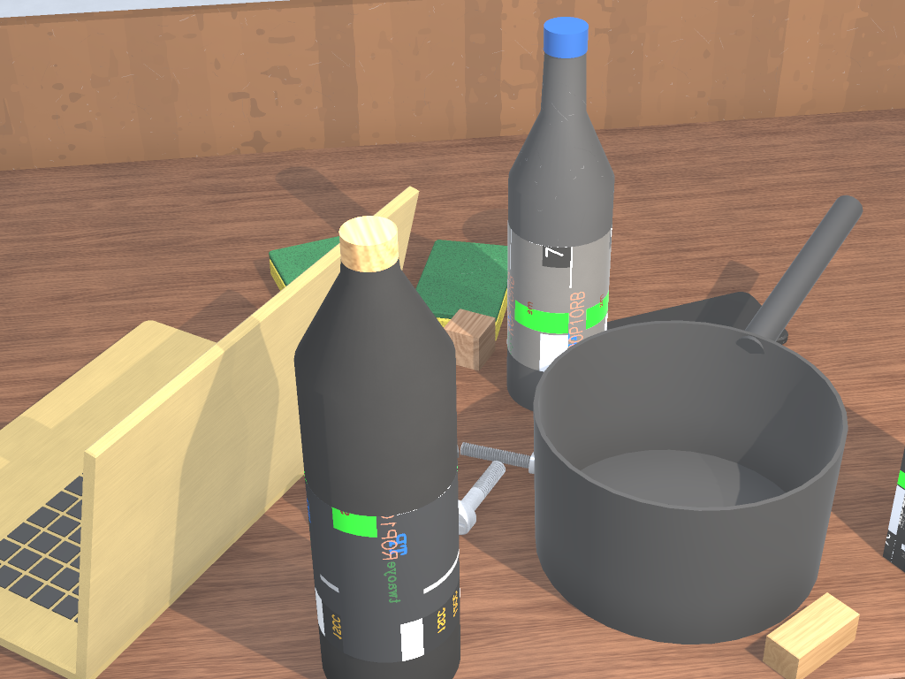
- nearer to lens (the point at (251, 359) / the pot at (695, 451)): the point at (251, 359)
- nearer to lens (the bottle at (558, 220) / the point at (87, 646)): the point at (87, 646)
- nearer to lens (the point at (54, 530) / the point at (239, 102)): the point at (54, 530)
- nearer to lens (the point at (478, 322) / the block at (810, 637)): the block at (810, 637)
- nearer to lens (the point at (420, 591) / the point at (612, 285)): the point at (420, 591)
- measured distance the block at (810, 637) to the pot at (695, 451): 21 cm
